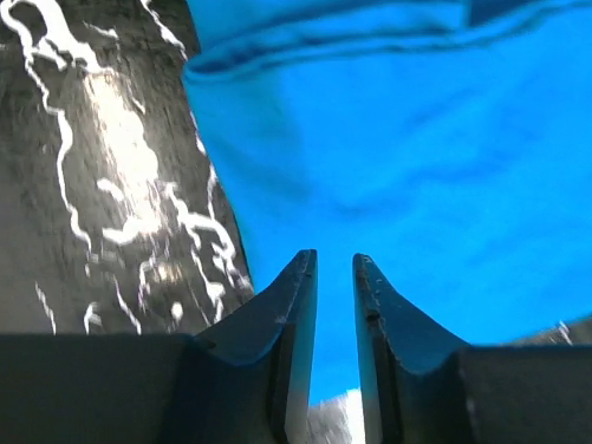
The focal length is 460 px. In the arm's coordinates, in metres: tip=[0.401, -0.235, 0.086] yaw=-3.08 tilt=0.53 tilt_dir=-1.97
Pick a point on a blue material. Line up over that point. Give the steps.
Blue material: pixel (455, 99)
Going straight down, the gripper lands at: (304, 201)
Error right in the picture ≈ 0.064 m
Error up in the picture ≈ 0.042 m
Picture right, in the arm's axes = (cos(yaw), sin(yaw)) = (cos(-3.08), sin(-3.08)) = (-0.998, -0.062)
Picture up, in the arm's axes = (-sin(yaw), cos(yaw)) = (0.062, -0.998)
Move = error right * picture right + error up * picture up = 0.064 * (-0.998, -0.062) + 0.042 * (0.062, -0.998) = (-0.061, -0.046) m
Target = tip + move = (0.401, -0.235) + (-0.061, -0.046) = (0.340, -0.281) m
Distance to move = sqrt((-0.061)^2 + (-0.046)^2) = 0.076 m
Lined up before moving (within 0.02 m)? 0.076 >= 0.02, so no
